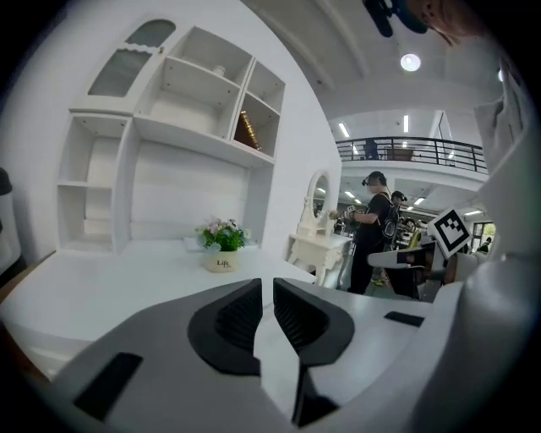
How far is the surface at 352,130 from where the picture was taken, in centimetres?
It's roughly 363.5 centimetres from the lens.
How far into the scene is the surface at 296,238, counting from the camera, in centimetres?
The camera is 126.9 centimetres from the surface at 296,238.
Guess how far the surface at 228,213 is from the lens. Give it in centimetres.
Its depth is about 82.2 centimetres.
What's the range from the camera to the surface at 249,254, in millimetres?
Around 629 millimetres.
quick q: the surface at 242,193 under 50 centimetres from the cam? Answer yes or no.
no
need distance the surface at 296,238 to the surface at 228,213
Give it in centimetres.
Straight line: 74.8 centimetres.
